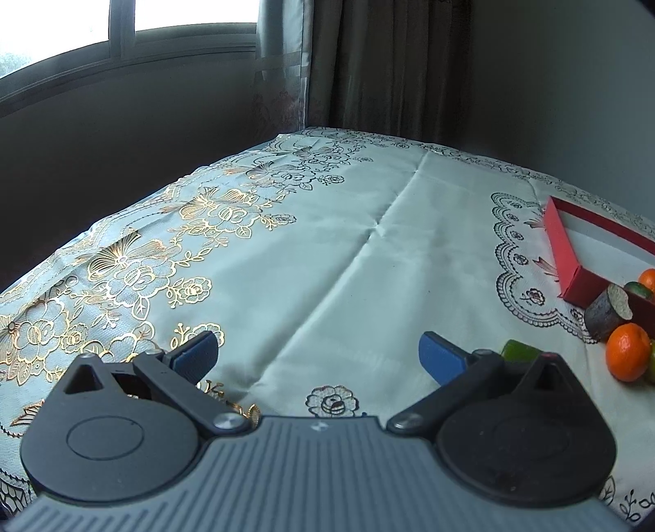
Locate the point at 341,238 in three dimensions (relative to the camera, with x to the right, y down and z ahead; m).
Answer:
(0.019, -0.019, 0.264)

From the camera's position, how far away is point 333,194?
0.34m

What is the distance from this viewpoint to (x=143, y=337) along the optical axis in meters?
0.16

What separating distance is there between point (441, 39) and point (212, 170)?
1.05 metres

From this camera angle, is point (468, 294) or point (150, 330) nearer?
point (150, 330)

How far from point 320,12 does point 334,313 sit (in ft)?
2.31

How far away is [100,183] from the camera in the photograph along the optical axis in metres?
0.60

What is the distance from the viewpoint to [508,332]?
6.90 inches

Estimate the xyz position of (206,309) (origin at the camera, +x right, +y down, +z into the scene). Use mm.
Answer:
(-73, 32, 188)

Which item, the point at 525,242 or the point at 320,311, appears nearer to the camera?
the point at 320,311

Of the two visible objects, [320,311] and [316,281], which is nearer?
[320,311]

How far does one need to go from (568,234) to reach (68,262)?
559 millimetres

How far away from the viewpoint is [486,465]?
41 mm

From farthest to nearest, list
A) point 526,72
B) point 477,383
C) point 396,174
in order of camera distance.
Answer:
point 526,72
point 396,174
point 477,383

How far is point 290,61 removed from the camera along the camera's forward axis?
0.63m

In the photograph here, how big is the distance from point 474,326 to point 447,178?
0.29 meters

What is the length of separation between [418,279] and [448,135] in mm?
1197

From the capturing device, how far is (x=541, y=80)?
2.593 ft

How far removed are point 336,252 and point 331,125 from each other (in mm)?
603

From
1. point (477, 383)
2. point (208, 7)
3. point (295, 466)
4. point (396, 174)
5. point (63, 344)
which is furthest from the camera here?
point (208, 7)

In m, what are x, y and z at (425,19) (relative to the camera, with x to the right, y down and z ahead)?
(0.337, -0.764, 0.699)

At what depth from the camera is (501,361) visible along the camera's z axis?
0.271 feet

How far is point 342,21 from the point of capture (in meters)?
0.59
